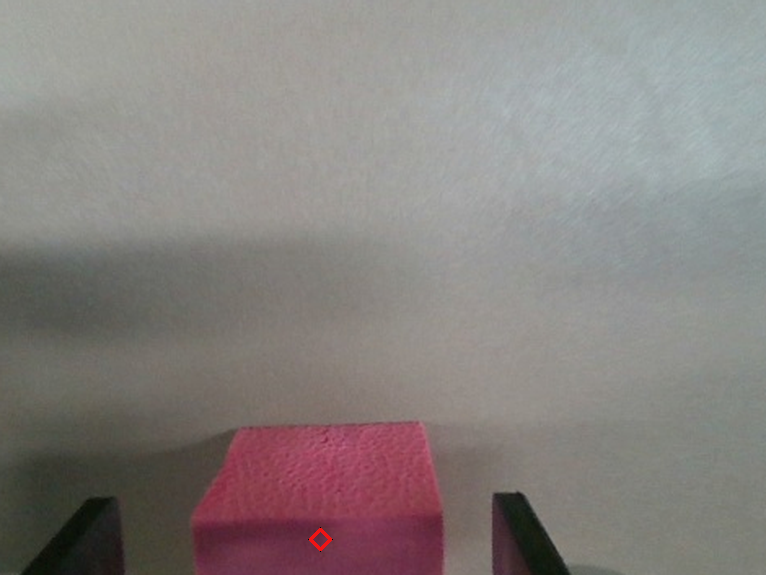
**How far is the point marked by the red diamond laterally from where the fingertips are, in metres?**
right by 0.004 m

